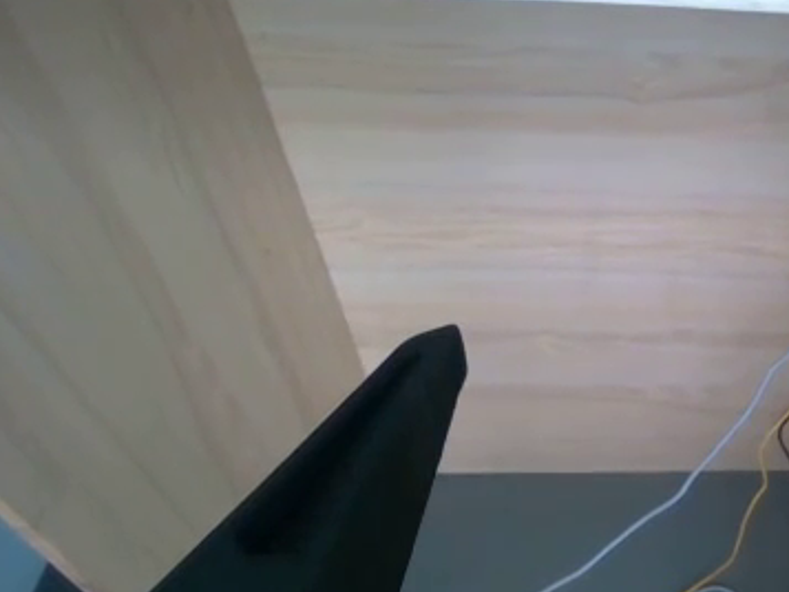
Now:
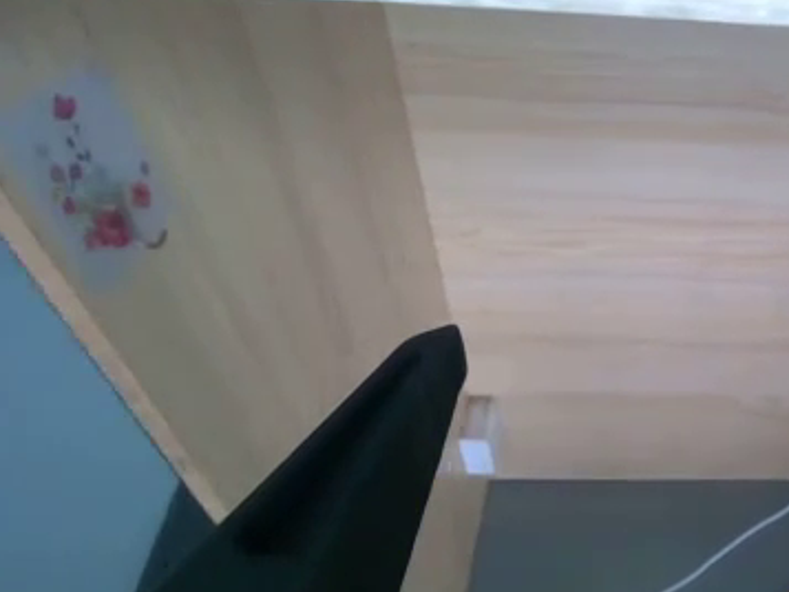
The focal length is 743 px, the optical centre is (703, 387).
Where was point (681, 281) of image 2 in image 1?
[565, 271]
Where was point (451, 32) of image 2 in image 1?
[299, 24]
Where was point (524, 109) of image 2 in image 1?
[383, 100]
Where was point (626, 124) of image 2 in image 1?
[487, 115]
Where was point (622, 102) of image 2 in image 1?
[479, 93]
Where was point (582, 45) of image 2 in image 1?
[431, 36]
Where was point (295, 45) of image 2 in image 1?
[86, 32]
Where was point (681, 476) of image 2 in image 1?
[595, 468]
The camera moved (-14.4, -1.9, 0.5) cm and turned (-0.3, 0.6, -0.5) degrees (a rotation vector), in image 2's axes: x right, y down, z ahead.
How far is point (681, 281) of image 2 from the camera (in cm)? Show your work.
In image 1: (565, 271)
Lens distortion: small
Without the rotation = (565, 271) rotated by (0.3, -0.6, 0.5) degrees = (558, 266)
Disparity in x = 558 - 681 = -123 px
Pixels from centre = 558 - 703 = -145 px
Depth = (focal length * move right - pixels from centre * move ahead) / disparity = (743 * (-14.4) - (-145) * 0.5) / (-123) = (-10699.2 - (-72.5)) / (-123) = -10626.7 / (-123) = 86.4 cm
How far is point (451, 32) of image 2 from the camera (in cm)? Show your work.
In image 1: (299, 24)
Lens distortion: small
Without the rotation = (299, 24) rotated by (0.3, -0.6, 0.5) degrees = (291, 13)
Disparity in x = 291 - 451 = -160 px
Pixels from centre = 291 - 703 = -412 px
Depth = (focal length * move right - pixels from centre * move ahead) / disparity = (743 * (-14.4) - (-412) * 0.5) / (-160) = (-10699.2 - (-206)) / (-160) = -10493.2 / (-160) = 65.6 cm
